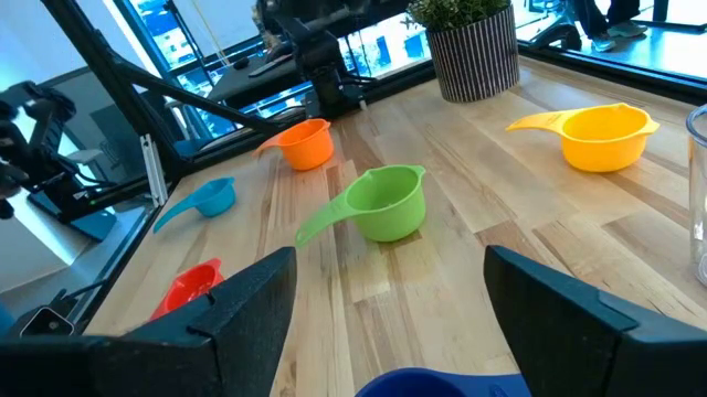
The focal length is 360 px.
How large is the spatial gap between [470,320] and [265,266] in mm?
213

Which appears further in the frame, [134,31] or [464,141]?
[134,31]

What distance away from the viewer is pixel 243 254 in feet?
1.425

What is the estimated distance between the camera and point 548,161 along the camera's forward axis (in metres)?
0.382

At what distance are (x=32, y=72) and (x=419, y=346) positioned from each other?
11.676ft

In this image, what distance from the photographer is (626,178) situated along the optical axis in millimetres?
323

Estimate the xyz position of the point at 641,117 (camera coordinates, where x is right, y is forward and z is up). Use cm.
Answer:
(25.8, 32.4, 7.5)

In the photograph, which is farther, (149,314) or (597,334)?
(149,314)

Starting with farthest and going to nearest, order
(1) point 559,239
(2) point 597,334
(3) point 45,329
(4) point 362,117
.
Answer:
(4) point 362,117, (3) point 45,329, (1) point 559,239, (2) point 597,334

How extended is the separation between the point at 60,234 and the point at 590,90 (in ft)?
10.883

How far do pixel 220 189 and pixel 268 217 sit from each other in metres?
0.131

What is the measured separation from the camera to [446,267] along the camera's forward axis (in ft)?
1.015

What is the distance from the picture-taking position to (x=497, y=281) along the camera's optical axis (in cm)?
9.7

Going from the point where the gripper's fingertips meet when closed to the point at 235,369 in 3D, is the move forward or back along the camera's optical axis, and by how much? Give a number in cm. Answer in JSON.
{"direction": "back", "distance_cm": 4.3}

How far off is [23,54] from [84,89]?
110.5cm

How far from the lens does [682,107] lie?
1.240 feet

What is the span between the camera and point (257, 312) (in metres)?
0.075

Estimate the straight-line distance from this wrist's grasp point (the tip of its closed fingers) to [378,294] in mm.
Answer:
211

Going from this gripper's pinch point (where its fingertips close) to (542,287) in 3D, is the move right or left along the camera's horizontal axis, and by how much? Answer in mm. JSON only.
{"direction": "right", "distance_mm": 29}

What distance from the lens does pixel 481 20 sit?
19.59 inches

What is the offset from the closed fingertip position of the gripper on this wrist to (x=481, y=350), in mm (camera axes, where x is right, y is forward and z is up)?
(71, 130, -83)

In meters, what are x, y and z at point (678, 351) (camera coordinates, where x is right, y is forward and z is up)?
(0.044, 0.049, -0.021)

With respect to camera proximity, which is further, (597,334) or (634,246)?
(634,246)

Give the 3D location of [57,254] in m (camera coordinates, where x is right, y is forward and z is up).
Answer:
(-2.265, 2.654, -0.411)

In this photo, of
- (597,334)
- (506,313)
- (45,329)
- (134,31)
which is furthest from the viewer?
(134,31)

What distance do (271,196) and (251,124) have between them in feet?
0.842

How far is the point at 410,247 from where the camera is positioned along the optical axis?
34.6cm
